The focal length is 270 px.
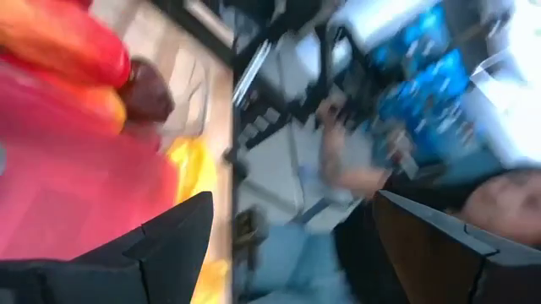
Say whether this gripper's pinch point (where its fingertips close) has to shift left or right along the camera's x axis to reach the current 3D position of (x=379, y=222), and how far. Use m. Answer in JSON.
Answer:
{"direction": "right", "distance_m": 0.030}

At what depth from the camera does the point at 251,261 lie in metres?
0.384

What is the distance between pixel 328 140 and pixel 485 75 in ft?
7.325

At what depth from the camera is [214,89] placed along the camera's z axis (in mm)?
554

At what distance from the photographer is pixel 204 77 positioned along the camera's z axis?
1.815 feet

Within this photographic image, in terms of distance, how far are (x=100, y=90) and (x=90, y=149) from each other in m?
0.060

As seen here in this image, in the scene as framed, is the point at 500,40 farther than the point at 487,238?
Yes

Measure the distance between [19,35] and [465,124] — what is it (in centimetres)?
279.0

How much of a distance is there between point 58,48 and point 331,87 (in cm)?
61.6

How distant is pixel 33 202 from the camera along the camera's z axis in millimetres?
238

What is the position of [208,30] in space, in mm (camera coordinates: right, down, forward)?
(-149, -290, 637)

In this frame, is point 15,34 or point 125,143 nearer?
point 15,34

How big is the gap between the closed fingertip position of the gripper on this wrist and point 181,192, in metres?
0.236

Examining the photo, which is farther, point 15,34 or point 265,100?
point 265,100

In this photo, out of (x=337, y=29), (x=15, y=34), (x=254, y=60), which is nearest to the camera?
(x=15, y=34)

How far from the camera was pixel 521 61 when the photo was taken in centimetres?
209.6

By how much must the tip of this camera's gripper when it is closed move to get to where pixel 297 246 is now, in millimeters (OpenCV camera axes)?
(42, 173, 466)

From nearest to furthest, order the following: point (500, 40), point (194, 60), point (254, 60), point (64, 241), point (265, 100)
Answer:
point (64, 241) < point (194, 60) < point (254, 60) < point (265, 100) < point (500, 40)

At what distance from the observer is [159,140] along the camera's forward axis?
37.8 centimetres

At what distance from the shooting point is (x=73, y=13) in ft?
0.771

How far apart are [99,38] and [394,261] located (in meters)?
0.289

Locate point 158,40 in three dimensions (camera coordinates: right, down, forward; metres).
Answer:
(-0.208, -0.208, 0.497)

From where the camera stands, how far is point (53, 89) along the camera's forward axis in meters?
0.239

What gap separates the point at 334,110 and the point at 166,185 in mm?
543

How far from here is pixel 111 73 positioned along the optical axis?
25.8cm

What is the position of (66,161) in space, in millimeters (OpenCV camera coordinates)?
(-207, 7, 272)

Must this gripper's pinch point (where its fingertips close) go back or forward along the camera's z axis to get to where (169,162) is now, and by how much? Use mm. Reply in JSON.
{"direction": "forward", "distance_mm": 199}
